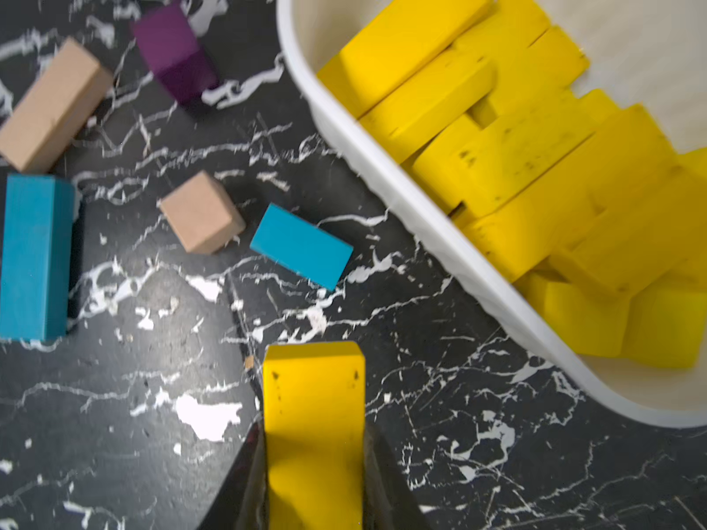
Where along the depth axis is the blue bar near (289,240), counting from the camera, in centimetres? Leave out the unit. 16
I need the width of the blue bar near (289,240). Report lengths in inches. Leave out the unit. 1
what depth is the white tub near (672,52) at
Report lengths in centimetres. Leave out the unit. 14
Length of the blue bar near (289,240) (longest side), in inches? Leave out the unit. 2
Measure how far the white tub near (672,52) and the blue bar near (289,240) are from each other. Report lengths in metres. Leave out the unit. 0.20
